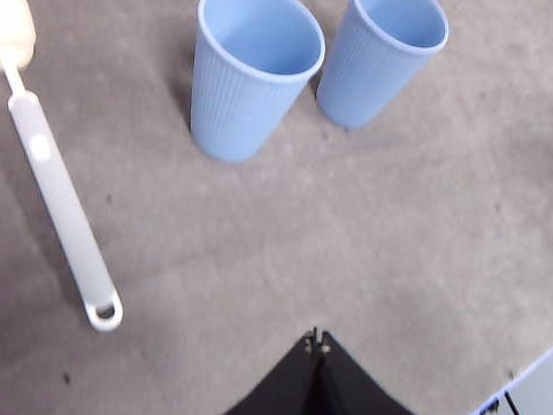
Question: A horizontal line sweeps down the photo from the top edge. Which of the handle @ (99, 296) or the cup does it touch first?
(A) the handle
(B) the cup
Answer: B

Question: To stop the handle from being pushed sideways into the cup, which side of the handle should a stopper go on, right or left, as the camera sees it?
(A) left
(B) right
Answer: B

Question: Suppose the handle stays put and the cup is blown away from it. Would the cup drift to the right in the photo?
(A) no
(B) yes
Answer: B

Question: If a scanner read this picture from top to bottom, which of the cup or the handle would get scanned first?
(A) the cup
(B) the handle
Answer: A

